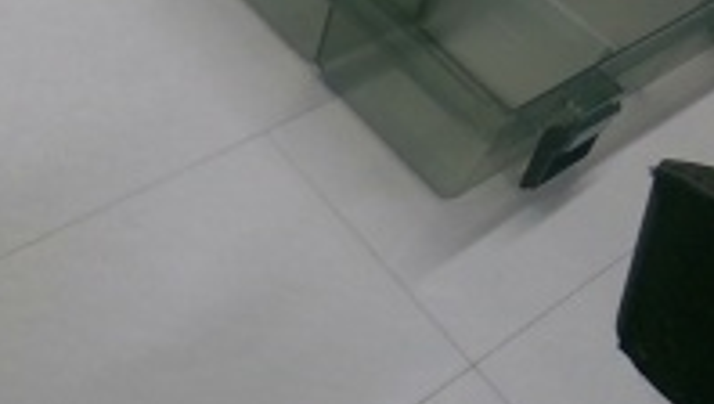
Q: Estimate the camera's range to the spot at (524, 290). Use cm. Reply in plain English.
A: The camera is 23.4 centimeters from the spot at (524, 290).
Q: What's the length of the vector from the spot at (524, 290) to the spot at (506, 391)? Use cm. Reply in plain English.
A: approx 3.3 centimeters
Q: Where along the depth axis is the spot at (506, 391), counting from the camera? Use cm. Reply in plain English.
A: I'd estimate 21.3 centimeters.
Q: the camera and the spot at (485, 185) less than 56 centimeters apart? Return a boolean.
A: true
Q: Find out if the spot at (283, 211) is farther than 50 centimeters from the camera
Return a boolean.
A: false
Q: In this picture, how far from the camera is the spot at (427, 218)? Use cm. Reply in plain English.
A: Maybe 24.1 centimeters.
